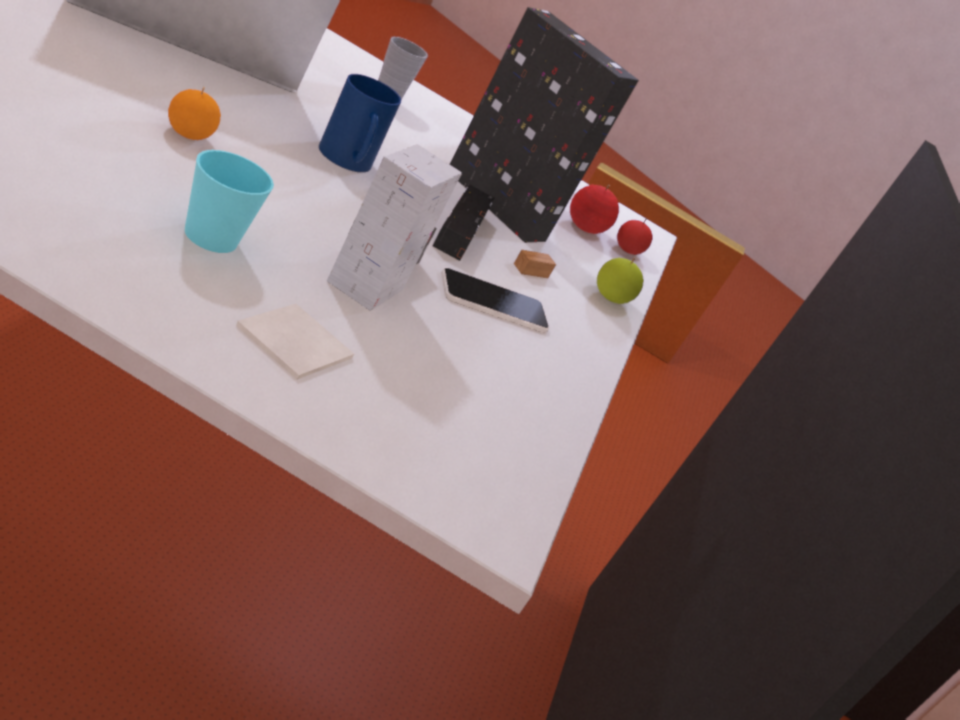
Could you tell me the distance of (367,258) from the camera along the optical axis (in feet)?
4.014

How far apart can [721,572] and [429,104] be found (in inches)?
38.86

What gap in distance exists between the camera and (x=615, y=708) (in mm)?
1560

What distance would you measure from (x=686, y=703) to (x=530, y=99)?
2.890 ft

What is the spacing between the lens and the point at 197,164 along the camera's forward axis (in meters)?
1.147

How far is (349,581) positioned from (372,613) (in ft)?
0.266

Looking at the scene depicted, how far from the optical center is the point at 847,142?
172.00 inches

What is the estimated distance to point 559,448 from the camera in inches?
47.23

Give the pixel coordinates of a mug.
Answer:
(359, 123)

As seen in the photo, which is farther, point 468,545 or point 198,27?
point 198,27

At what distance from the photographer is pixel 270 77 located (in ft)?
5.382

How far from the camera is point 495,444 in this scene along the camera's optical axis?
1147 mm

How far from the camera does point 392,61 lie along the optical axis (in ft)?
5.790

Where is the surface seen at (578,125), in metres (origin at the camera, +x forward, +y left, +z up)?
(1.524, -0.143, 0.341)

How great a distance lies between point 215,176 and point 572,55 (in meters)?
0.584

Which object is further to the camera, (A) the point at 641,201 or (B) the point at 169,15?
(A) the point at 641,201

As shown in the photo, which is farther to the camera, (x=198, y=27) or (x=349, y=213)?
(x=198, y=27)

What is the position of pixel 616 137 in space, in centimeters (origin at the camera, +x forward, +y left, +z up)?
(503.6, -65.6, 107.0)
